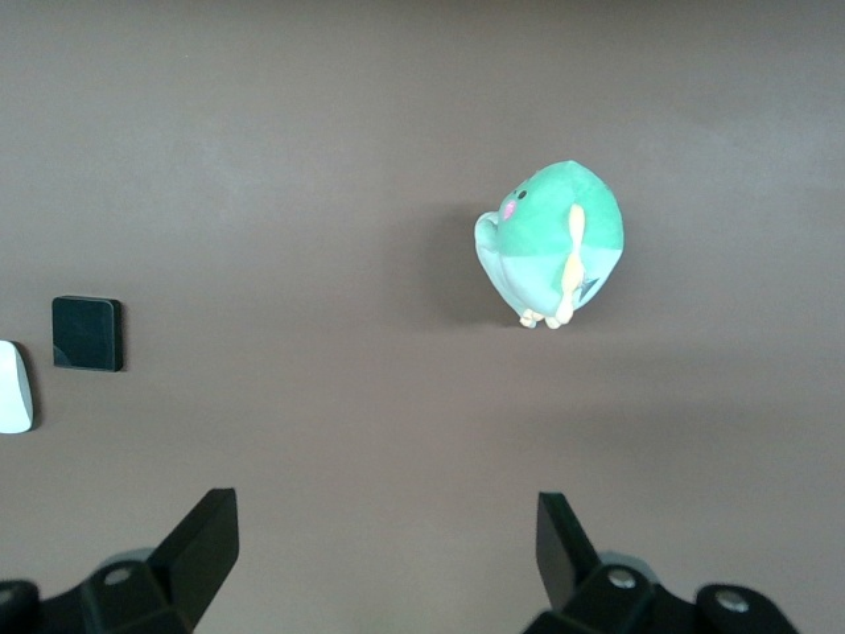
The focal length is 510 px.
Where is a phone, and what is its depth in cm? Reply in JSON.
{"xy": [86, 333], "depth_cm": 58.8}
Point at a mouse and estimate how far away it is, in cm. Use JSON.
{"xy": [13, 388], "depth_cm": 59.4}
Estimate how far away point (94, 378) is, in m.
0.61
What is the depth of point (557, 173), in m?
0.41
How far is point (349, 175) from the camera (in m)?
0.57
